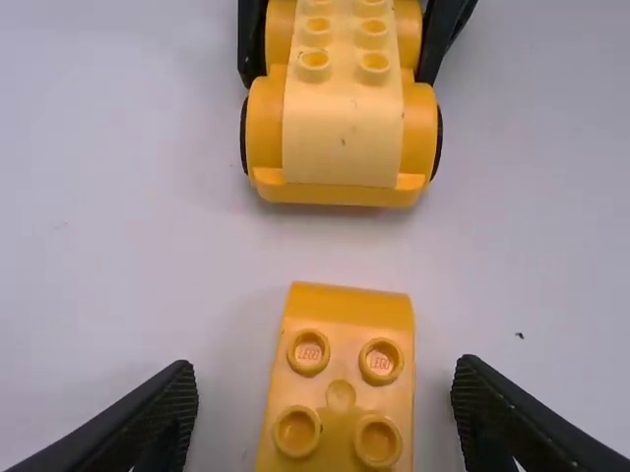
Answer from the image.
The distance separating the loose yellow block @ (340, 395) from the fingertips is 0.5 in.
